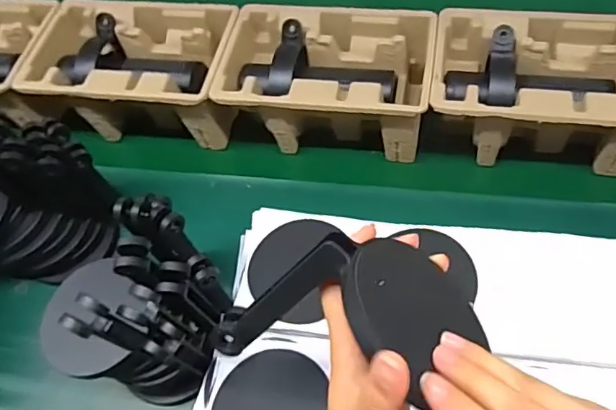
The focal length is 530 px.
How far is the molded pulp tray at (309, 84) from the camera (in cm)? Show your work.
Edge pixels: (212, 79), (432, 79)
Physical span ≈ 25.0 cm
Apparent span = 432 - 212 = 220 px
Depth = focal length × physical span / apparent span = 530 × 25.0 / 220 = 60.2 cm
